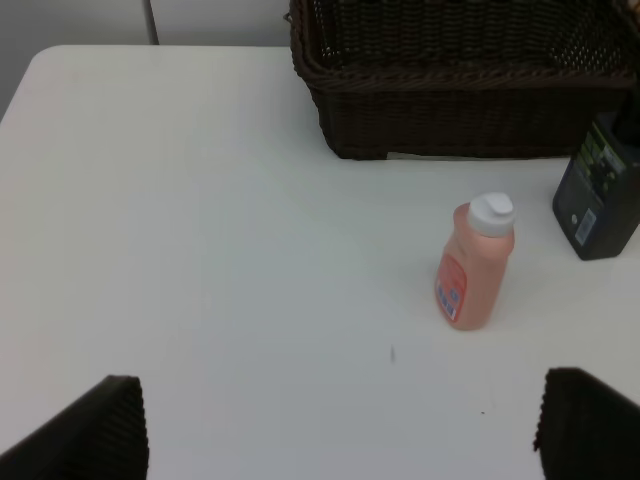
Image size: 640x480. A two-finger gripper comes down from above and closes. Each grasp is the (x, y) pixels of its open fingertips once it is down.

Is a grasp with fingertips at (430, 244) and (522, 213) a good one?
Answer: Yes

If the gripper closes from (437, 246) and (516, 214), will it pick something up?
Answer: Yes

